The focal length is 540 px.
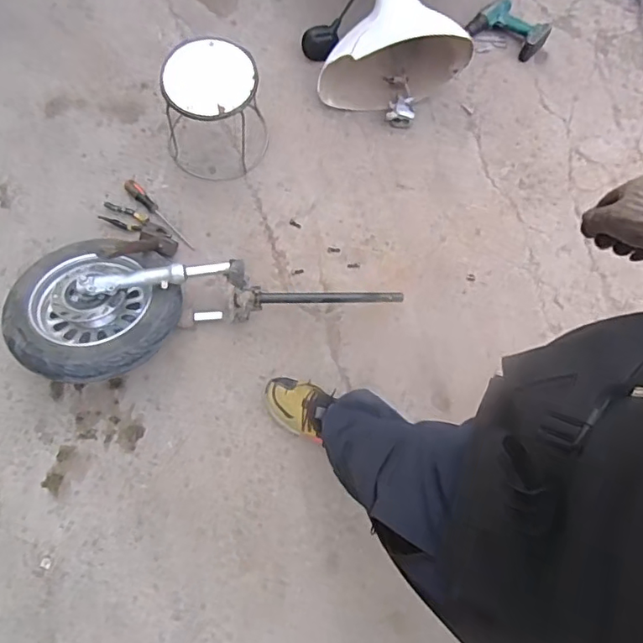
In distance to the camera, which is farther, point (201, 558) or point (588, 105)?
point (588, 105)

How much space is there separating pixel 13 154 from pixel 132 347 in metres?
0.738

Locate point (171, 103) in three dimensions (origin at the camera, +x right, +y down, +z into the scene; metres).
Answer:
(-0.339, -0.494, 1.203)

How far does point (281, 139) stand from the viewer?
1.435 m

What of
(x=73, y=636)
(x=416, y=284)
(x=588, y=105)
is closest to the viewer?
(x=73, y=636)

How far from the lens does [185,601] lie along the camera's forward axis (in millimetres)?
1118

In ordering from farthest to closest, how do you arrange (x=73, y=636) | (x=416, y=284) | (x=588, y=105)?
(x=588, y=105), (x=416, y=284), (x=73, y=636)

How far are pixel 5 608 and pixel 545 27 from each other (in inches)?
76.81

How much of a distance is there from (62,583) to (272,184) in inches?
40.23

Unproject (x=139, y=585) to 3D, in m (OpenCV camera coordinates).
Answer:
(-0.371, 0.538, 1.119)

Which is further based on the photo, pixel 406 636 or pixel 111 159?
pixel 111 159

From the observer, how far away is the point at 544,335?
130.0 centimetres

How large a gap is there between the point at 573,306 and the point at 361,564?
0.791 meters

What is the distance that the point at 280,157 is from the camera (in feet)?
4.662

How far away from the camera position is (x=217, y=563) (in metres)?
1.149

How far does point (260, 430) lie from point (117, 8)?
132.6cm

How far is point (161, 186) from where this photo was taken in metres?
1.385

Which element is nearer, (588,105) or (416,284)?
(416,284)

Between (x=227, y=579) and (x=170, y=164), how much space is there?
1.006 meters

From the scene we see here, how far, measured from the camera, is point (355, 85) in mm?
1425

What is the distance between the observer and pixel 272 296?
1209mm

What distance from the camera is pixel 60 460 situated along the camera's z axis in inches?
46.88

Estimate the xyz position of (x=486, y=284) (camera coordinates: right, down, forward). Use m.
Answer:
(0.409, -0.092, 1.346)
